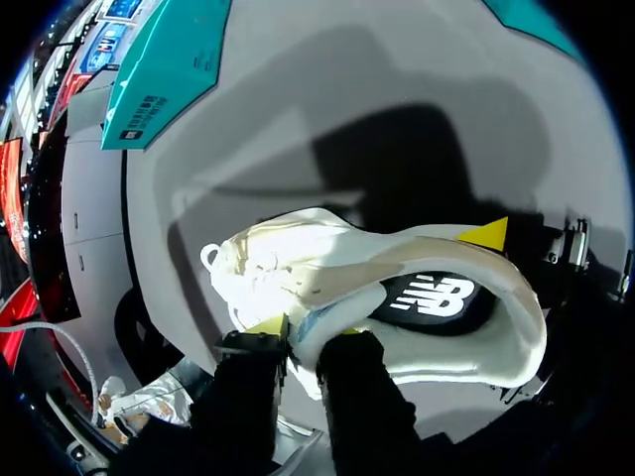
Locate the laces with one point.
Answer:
(237, 260)

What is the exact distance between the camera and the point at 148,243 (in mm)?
457

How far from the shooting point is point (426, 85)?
127mm

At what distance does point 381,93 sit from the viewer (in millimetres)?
148

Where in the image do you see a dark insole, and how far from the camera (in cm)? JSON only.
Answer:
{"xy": [438, 297], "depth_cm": 12.4}

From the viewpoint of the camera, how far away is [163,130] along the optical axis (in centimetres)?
33.9

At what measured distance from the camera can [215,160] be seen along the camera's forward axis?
0.26 meters

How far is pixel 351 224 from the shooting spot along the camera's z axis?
184 millimetres

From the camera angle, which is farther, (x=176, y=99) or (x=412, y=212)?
(x=176, y=99)

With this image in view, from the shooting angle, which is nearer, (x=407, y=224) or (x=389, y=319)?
(x=389, y=319)

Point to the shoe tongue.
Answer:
(305,315)

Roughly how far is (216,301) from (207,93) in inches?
13.64

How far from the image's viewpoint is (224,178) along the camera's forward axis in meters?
0.25

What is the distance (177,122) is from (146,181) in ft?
0.71

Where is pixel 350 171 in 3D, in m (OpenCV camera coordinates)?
(0.036, -0.059, 0.178)

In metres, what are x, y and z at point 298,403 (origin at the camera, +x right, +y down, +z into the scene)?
(-0.022, 0.286, 0.278)

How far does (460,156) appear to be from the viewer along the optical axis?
0.13m

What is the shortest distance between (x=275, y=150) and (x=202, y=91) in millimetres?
204

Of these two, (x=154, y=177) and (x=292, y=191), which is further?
(x=154, y=177)

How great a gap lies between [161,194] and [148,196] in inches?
4.09
